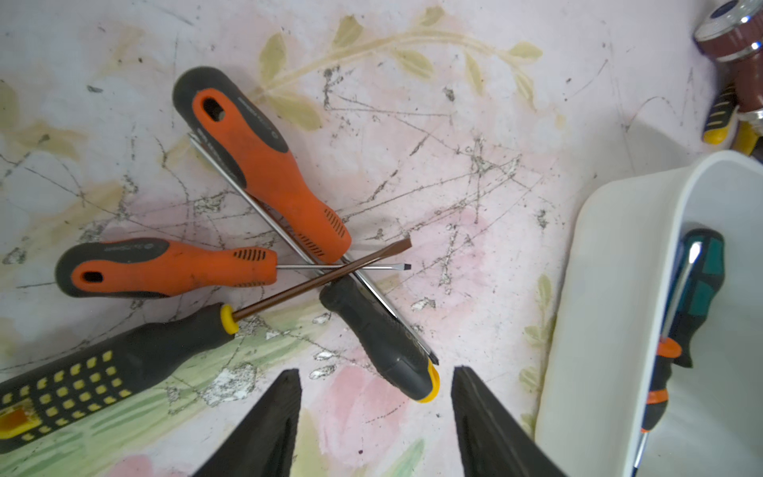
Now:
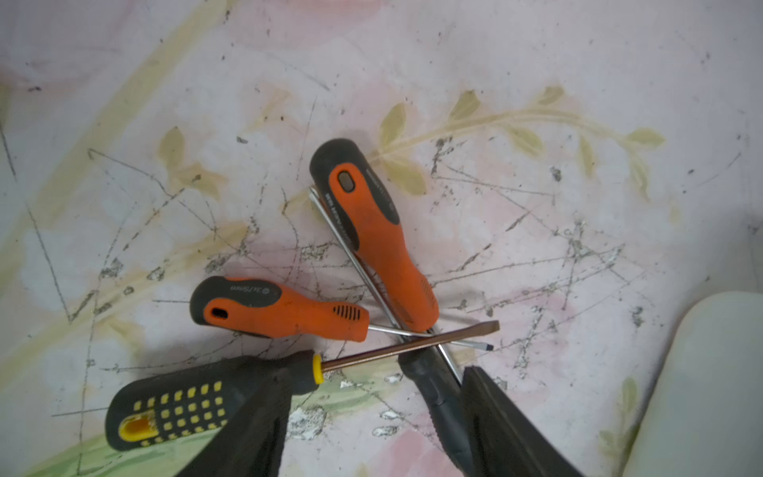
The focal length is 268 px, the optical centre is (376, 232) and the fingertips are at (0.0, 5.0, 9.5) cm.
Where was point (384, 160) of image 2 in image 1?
[270, 97]
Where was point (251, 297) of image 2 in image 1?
[130, 254]
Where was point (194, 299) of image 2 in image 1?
[59, 269]
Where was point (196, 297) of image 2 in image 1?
[61, 266]
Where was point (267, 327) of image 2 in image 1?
[157, 283]
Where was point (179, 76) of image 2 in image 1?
out of view
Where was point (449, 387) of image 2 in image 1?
[373, 311]
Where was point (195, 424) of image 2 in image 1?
[87, 402]
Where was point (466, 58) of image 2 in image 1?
out of view
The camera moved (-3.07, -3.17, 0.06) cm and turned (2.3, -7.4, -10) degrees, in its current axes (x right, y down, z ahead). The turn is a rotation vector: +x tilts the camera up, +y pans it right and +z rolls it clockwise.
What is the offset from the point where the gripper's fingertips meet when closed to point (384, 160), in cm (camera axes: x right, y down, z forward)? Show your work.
In image 1: (270, 97)
Lens distortion: small
With the camera's turn undone = (270, 97) rotated by (-2.3, 7.4, 10) degrees = (332, 102)
Parallax in y = 102 - 160 = -58 px
Pixels from centre = 102 - 232 = -130 px
Depth = (focal length * move down - pixels from centre * move ahead) / parallax = (268 * (-3.17) - (-130) * 0.06) / (-58) = (-849.56 - (-7.8)) / (-58) = -841.76 / (-58) = 14.5 cm
Right of the camera ≈ 0.4 cm
Down from the camera ≈ -3.6 cm
Offset = (right, down, depth) - fingertips = (0.4, -3.6, 14.5) - (0.0, 5.0, 9.5) = (0.4, -8.6, 5.0) cm
Between the fingers? no
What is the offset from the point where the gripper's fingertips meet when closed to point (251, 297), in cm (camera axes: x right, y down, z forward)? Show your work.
In image 1: (130, 254)
Lens distortion: small
With the camera's turn undone = (130, 254) rotated by (-2.3, 7.4, 10) degrees = (186, 226)
Parallax in y = 226 - 297 = -71 px
Pixels from centre = 226 - 232 = -6 px
Depth = (focal length * move down - pixels from centre * move ahead) / parallax = (268 * (-3.17) - (-6) * 0.06) / (-71) = (-849.56 - (-0.36)) / (-71) = -849.2 / (-71) = 12.0 cm
Right of the camera = (x - centre x) * depth / focal length = (251 - 376) * 12.0 / 268 = -5.6 cm
Down from the camera = (y - centre y) * depth / focal length = (297 - 232) * 12.0 / 268 = 2.9 cm
Offset = (right, down, depth) - fingertips = (-5.6, 2.9, 12.0) - (0.0, 5.0, 9.5) = (-5.6, -2.1, 2.5) cm
Between the fingers? no
